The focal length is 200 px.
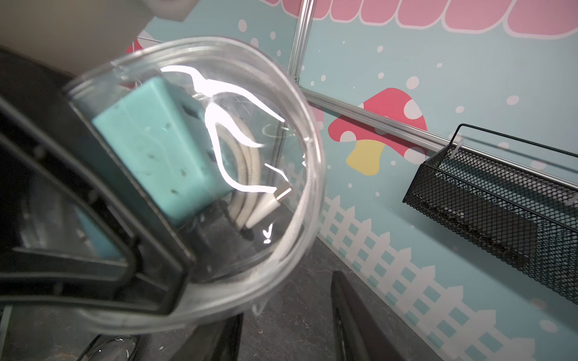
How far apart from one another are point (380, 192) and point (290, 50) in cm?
55.0

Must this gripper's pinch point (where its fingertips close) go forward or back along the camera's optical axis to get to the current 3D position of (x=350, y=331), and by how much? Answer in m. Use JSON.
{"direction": "back", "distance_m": 0.031}

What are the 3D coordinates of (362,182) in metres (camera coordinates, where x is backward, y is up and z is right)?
(-0.630, -0.021, 0.244)

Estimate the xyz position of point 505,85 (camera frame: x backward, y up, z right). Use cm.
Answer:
(-38.5, 15.9, 42.3)

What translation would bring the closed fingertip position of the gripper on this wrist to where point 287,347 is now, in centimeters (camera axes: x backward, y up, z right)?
(-33.2, -29.1, 0.6)

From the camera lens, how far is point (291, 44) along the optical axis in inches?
28.29

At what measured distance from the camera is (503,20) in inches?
14.83

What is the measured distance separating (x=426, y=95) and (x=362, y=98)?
163 millimetres

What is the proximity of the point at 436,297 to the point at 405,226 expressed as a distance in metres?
0.173

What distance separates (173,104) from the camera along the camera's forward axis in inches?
2.37

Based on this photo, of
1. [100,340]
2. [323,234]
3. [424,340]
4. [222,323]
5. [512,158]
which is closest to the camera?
[222,323]

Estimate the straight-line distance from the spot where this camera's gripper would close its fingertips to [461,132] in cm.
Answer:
52.9

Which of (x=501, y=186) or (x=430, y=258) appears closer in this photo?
(x=501, y=186)

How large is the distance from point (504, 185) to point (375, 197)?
270 millimetres

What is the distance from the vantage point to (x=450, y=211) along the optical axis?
0.327m

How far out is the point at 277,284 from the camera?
0.205 feet

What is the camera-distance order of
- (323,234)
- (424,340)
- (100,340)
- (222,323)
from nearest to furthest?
(222,323)
(100,340)
(424,340)
(323,234)

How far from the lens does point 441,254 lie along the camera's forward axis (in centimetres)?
49.3

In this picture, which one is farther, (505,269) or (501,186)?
(505,269)

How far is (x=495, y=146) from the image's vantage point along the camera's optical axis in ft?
1.317

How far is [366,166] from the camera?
613 millimetres

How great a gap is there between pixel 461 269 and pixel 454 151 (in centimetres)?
26.3

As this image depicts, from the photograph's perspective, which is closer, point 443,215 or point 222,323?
point 222,323

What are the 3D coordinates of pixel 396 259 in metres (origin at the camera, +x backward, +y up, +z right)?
(-0.577, -0.225, 0.321)

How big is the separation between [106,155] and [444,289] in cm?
68.1

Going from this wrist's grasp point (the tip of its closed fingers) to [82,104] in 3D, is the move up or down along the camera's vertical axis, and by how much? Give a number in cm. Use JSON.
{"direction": "up", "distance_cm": 7.1}

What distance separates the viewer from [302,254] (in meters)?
0.062
